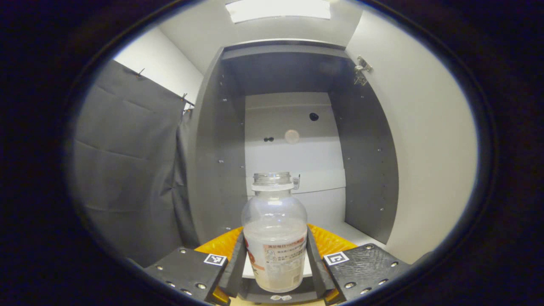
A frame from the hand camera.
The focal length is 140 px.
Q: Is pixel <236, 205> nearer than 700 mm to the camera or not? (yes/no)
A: Yes
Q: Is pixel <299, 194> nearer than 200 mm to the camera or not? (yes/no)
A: No
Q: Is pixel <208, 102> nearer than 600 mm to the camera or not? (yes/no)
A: Yes
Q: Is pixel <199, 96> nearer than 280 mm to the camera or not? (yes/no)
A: Yes
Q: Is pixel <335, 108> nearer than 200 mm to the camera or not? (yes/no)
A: No
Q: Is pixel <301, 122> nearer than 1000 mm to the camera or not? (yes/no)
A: Yes
